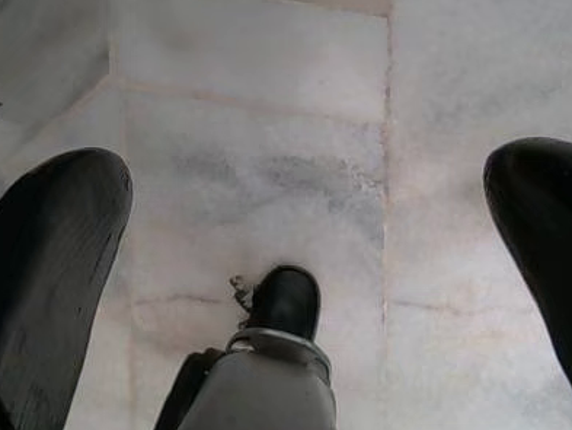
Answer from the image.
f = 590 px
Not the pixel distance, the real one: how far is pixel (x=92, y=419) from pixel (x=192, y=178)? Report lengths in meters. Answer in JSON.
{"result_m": 0.291}
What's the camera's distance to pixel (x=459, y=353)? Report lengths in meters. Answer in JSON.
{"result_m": 0.630}
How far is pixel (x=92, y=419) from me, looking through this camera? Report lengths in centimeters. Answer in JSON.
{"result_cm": 64.6}
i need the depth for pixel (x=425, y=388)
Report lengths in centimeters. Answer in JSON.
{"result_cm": 63.3}
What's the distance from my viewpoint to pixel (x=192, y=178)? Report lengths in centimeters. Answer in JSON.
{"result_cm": 62.7}
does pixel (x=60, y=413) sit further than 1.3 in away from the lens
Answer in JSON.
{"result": true}
